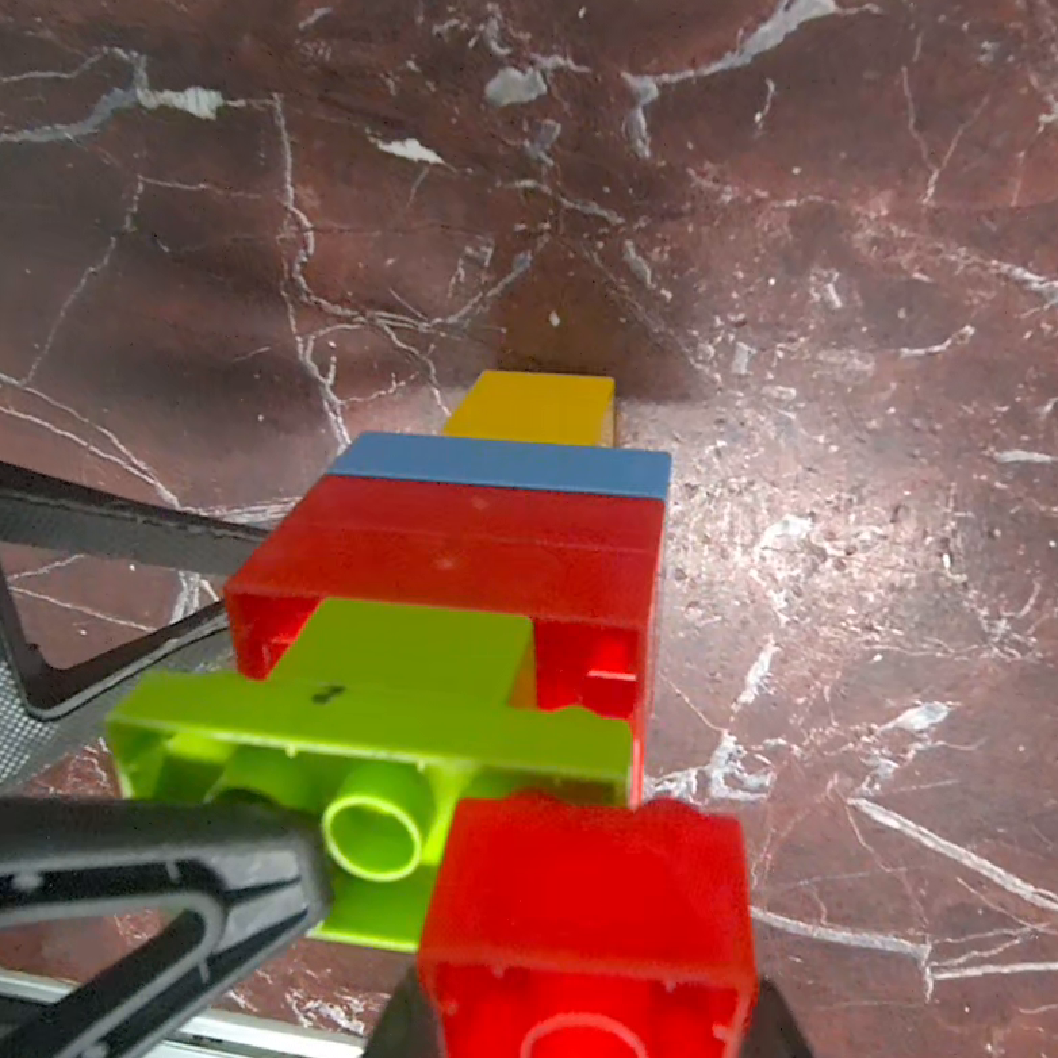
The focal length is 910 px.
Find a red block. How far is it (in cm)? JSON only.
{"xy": [587, 936], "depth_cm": 8.8}
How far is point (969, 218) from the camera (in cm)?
19.2
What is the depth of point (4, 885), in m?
0.101
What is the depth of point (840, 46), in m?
0.183
